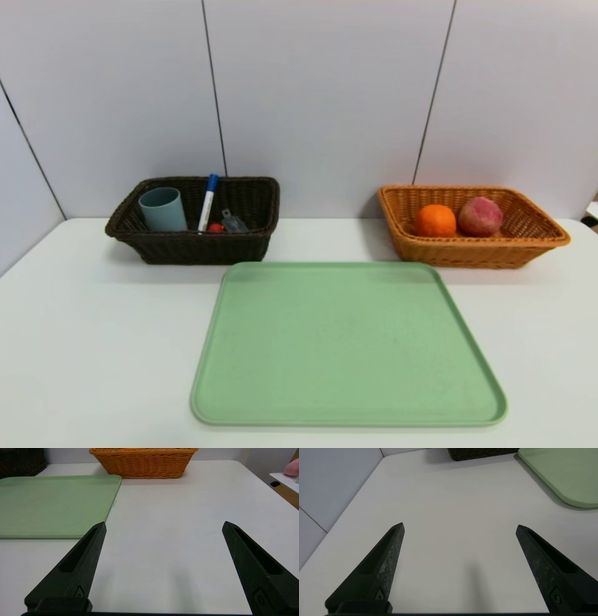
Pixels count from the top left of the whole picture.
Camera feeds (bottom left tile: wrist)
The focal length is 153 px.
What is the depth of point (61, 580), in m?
0.07
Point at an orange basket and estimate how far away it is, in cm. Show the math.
Pixel: (143, 465)
Edge pixels: (100, 463), (188, 463)
Size in pixels = 188 - 100 = 88 px
True size ≈ 24.3 cm
Depth = focal length * true size / size in pixels = 153 * 24.3 / 88 = 42.2 cm
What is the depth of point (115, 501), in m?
0.37
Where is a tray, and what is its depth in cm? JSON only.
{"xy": [54, 504], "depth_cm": 36.3}
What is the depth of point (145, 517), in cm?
31.6
